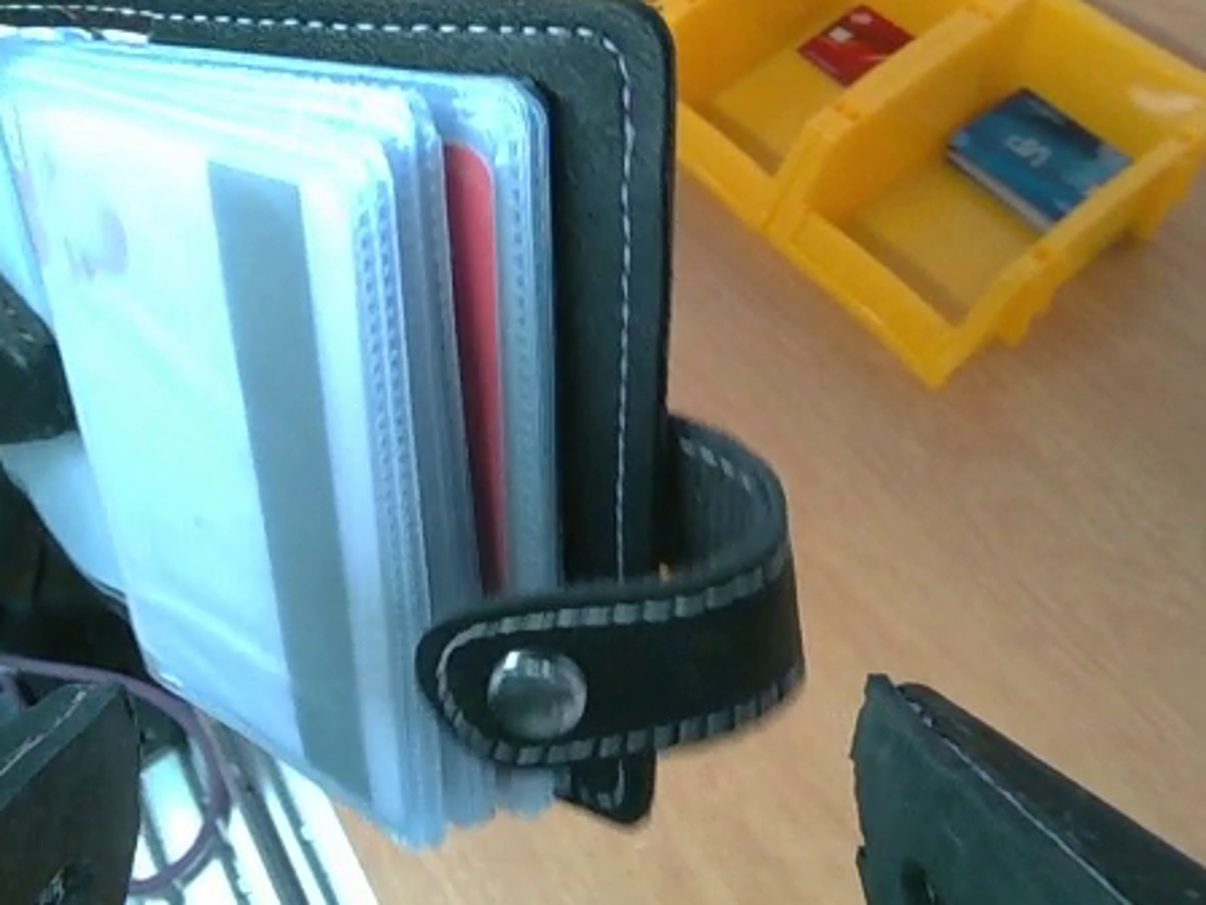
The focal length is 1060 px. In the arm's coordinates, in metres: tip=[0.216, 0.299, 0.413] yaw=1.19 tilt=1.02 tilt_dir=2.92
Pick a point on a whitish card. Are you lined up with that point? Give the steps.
Whitish card: pixel (144, 346)
Where the gripper would land if lowered straight down: (514, 756)
Offset right in the picture ≈ -0.040 m
Offset up in the picture ≈ 0.043 m
Picture right, in the arm's axes = (cos(yaw), sin(yaw)) = (cos(1.19), sin(1.19)) = (0.372, 0.928)
Picture up, in the arm's axes = (-sin(yaw), cos(yaw)) = (-0.928, 0.372)
Move = offset right · picture right + offset up · picture up = -0.040 · (0.372, 0.928) + 0.043 · (-0.928, 0.372) = (-0.055, -0.021) m
Goal = tip + move = (0.216, 0.299) + (-0.055, -0.021) = (0.161, 0.278) m
Distance to move = √((-0.055)² + (-0.021)²) = 0.059 m
Lined up (within 0.02 m)? 0.059 ≥ 0.02, so no
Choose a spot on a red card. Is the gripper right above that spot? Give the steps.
Red card: pixel (475, 373)
Where the gripper would land if lowered straight down: (514, 756)
Offset right in the picture ≈ -0.001 m
Offset up in the picture ≈ 0.034 m
Picture right, in the arm's axes = (cos(yaw), sin(yaw)) = (cos(1.19), sin(1.19)) = (0.372, 0.928)
Picture up, in the arm's axes = (-sin(yaw), cos(yaw)) = (-0.928, 0.372)
Move = offset right · picture right + offset up · picture up = -0.001 · (0.372, 0.928) + 0.034 · (-0.928, 0.372) = (-0.032, 0.012) m
Goal = tip + move = (0.216, 0.299) + (-0.032, 0.012) = (0.184, 0.311) m
Distance to move = √((-0.032)² + 0.012²) = 0.034 m
Lined up (within 0.02 m)? 0.034 ≥ 0.02, so no
